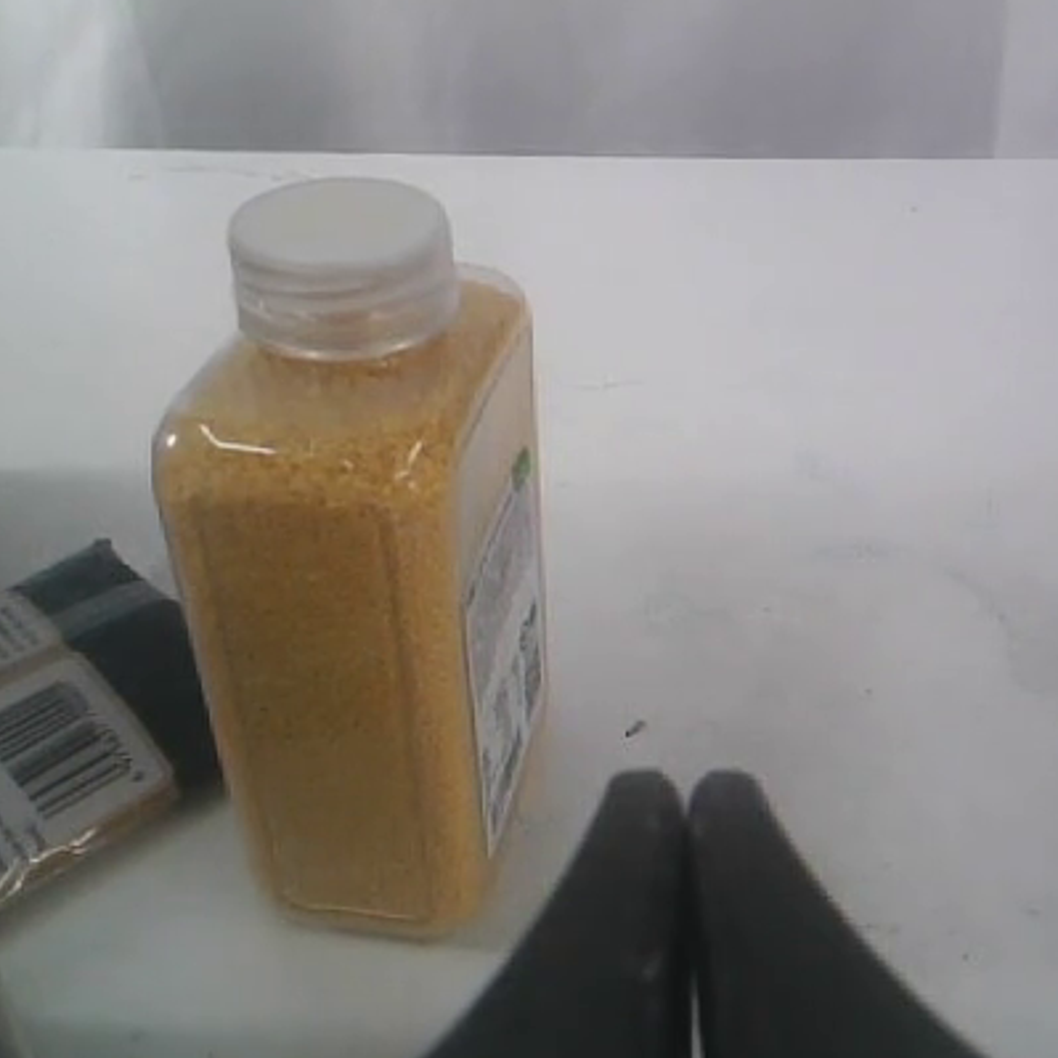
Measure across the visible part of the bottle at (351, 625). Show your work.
Actual span ≈ 16.5 cm
Opposite edges: (336, 181), (362, 929)
Apparent span = √((362 − 336)² + (929 − 181)²) = 748 px
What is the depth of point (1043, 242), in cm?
62.3
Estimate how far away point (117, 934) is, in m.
0.306
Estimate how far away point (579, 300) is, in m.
0.567
